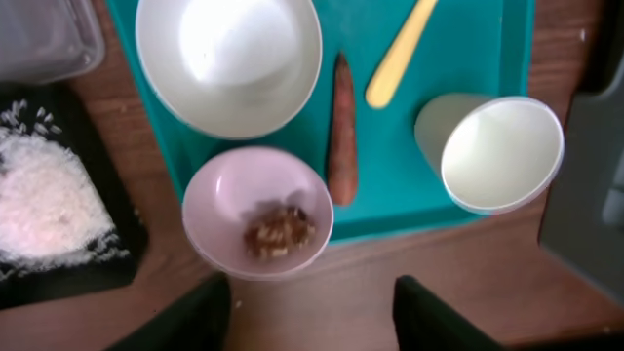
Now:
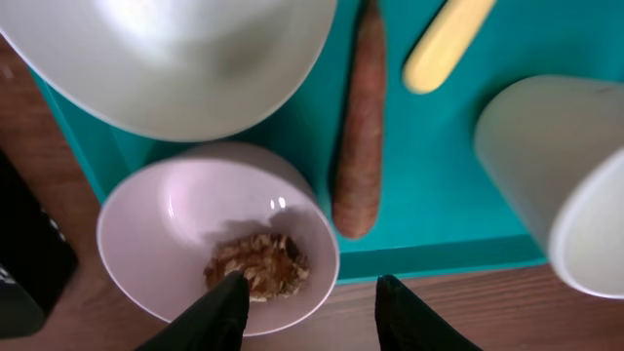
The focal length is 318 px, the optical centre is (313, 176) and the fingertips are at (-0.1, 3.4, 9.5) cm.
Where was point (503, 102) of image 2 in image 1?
[429, 110]
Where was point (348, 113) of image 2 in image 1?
[333, 121]
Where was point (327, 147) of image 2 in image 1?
[322, 145]
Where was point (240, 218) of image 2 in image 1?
[266, 198]
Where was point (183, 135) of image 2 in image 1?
[236, 134]
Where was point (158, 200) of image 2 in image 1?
[215, 184]
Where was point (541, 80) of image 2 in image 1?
[446, 95]
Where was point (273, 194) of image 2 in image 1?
[289, 178]
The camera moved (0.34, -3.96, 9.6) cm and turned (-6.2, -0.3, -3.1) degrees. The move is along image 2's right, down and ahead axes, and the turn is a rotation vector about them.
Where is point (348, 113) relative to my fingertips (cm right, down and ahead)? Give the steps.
Match in image 1: (333, 121)
Lens distortion: small
Corrected for the turn = (333, 121) rotated by (6.2, 0.3, 3.1) degrees = (339, 86)
Parallax in y = 86 - 113 = -27 px
Pixels from centre = 86 - 176 = -90 px
Depth = (focal length × move down - pixels from centre × move ahead) / parallax = (318 × (-3.96) - (-90) × 9.6) / (-27) = (-1259.28 - (-864)) / (-27) = -395.28 / (-27) = 14.6 cm
Right of the camera = (x - centre x) × depth / focal length = (348 - 313) × 14.6 / 318 = 1.6 cm
Down from the camera = (y - centre y) × depth / focal length = (113 - 176) × 14.6 / 318 = -2.9 cm
Offset = (right, down, depth) - fingertips = (1.6, -2.9, 14.6) - (-0.1, 3.4, 9.5) = (1.7, -6.3, 5.1) cm
Between the fingers? no
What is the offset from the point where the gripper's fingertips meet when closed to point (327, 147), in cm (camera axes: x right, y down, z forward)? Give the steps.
Match in image 1: (322, 145)
Lens distortion: small
Corrected for the turn = (322, 145) rotated by (6.2, 0.3, 3.1) degrees = (326, 110)
Parallax in y = 110 - 147 = -37 px
Pixels from centre = 110 - 176 = -66 px
Depth = (focal length × move down - pixels from centre × move ahead) / parallax = (318 × (-3.96) - (-66) × 9.6) / (-37) = (-1259.28 - (-633.6)) / (-37) = -625.68 / (-37) = 16.9 cm
Right of the camera = (x - centre x) × depth / focal length = (327 - 313) × 16.9 / 318 = 0.7 cm
Down from the camera = (y - centre y) × depth / focal length = (147 - 176) × 16.9 / 318 = -1.5 cm
Offset = (right, down, depth) - fingertips = (0.7, -1.5, 16.9) - (-0.1, 3.4, 9.5) = (0.8, -4.9, 7.4) cm
Between the fingers? no
